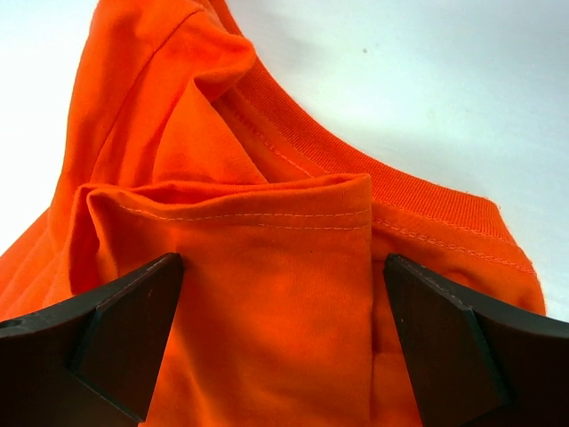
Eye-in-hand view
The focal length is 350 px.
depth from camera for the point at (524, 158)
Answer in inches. About 5.8in from the camera.
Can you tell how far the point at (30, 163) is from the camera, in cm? Close to 19.2cm.
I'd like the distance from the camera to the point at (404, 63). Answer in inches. The point at (404, 63) sits about 6.3in away.
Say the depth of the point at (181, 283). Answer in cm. 14.5cm from the camera.
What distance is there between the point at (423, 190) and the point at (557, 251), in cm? Estimated: 6.2cm.
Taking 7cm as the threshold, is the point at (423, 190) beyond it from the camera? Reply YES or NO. YES.
